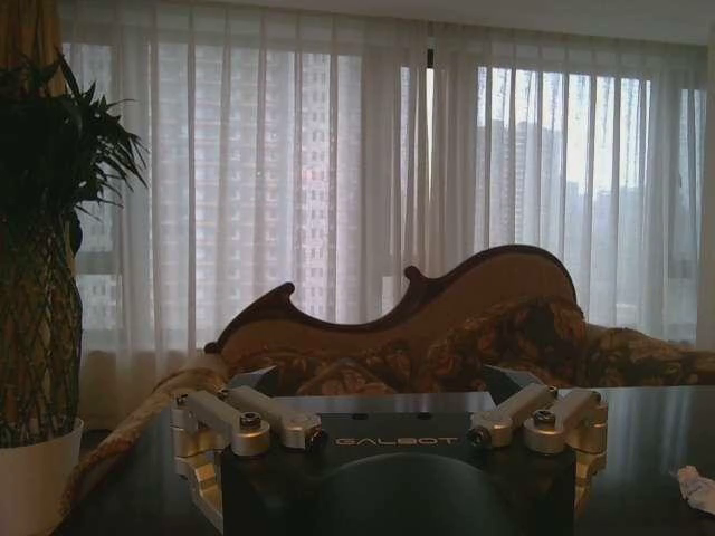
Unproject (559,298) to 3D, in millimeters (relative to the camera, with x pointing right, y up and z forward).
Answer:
(824, -101, 1804)

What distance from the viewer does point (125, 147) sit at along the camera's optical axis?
1.879 meters

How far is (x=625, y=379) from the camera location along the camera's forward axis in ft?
4.984

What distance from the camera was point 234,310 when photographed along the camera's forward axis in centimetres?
242.7

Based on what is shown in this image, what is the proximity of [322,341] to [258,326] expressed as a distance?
27.5 cm

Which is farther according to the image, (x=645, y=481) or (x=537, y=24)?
(x=537, y=24)

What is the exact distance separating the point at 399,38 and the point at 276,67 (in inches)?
28.45

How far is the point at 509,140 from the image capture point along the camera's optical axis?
2649mm

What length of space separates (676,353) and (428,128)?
1718 mm

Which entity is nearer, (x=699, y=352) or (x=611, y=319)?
(x=699, y=352)

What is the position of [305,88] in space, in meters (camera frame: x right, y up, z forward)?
(-0.295, 1.029, 2.434)

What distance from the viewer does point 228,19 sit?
7.735 feet

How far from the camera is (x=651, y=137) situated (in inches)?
109.15

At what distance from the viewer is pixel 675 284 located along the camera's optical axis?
2.847 meters

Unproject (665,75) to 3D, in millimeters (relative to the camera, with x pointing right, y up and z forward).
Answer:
(1946, 1263, 2766)

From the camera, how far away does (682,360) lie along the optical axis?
1377mm

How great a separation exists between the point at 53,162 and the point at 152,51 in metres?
1.098

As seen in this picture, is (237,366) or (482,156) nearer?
(237,366)

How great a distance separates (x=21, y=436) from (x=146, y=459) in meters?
1.496

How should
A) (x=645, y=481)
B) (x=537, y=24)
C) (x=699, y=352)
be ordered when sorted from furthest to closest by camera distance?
(x=537, y=24) → (x=699, y=352) → (x=645, y=481)

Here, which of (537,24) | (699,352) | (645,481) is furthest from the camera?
(537,24)

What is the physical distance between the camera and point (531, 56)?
264.6 centimetres

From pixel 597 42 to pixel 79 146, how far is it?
2886mm
